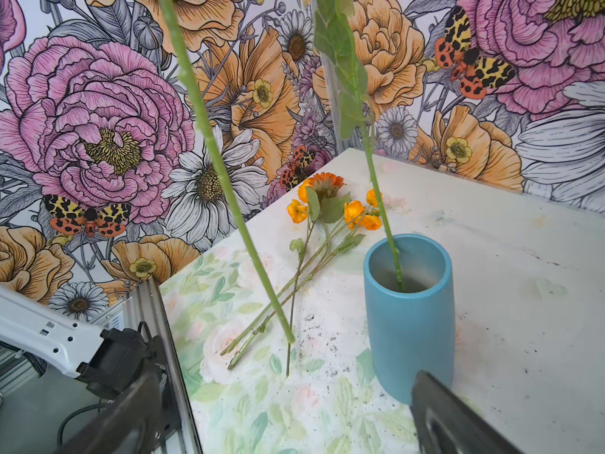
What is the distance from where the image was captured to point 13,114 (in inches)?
16.92

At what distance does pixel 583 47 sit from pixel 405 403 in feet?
1.721

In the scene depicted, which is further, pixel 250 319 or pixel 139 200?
pixel 139 200

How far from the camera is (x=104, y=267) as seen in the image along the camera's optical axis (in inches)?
23.82

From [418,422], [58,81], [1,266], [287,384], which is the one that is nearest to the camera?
[418,422]

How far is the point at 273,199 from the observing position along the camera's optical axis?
32.68 inches

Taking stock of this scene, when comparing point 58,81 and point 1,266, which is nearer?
point 58,81

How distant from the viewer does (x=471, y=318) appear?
391 mm

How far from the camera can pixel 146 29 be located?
49.9cm

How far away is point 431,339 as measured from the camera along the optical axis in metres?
0.238

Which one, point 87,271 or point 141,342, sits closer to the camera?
point 141,342

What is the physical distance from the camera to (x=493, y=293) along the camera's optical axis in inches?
16.14

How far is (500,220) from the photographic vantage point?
502 millimetres

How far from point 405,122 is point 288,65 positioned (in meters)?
0.339

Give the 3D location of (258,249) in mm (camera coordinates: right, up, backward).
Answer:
(-116, -56, -635)

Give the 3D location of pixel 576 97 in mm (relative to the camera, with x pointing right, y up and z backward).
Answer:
(416, 185, -430)

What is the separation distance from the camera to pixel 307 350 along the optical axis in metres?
0.421

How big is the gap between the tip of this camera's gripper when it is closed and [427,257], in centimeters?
20.1

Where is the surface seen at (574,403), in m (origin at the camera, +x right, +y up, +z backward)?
(0.307, -0.186, -0.300)

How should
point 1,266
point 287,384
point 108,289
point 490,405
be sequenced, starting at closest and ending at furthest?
point 490,405
point 287,384
point 1,266
point 108,289

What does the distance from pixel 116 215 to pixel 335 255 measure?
1.719 feet

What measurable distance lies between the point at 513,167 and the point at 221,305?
66.1 cm

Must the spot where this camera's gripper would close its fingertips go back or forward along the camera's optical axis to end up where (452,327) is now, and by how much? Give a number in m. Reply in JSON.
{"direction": "forward", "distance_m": 0.159}

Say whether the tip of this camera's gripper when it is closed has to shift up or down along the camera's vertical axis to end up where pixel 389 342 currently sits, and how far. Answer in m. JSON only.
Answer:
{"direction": "down", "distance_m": 0.054}

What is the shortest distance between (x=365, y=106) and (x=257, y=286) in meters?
0.575

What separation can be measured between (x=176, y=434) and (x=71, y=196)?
0.496 metres

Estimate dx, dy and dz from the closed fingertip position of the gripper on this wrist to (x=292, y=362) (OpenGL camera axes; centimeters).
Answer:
(-1.1, -15.7, -32.1)
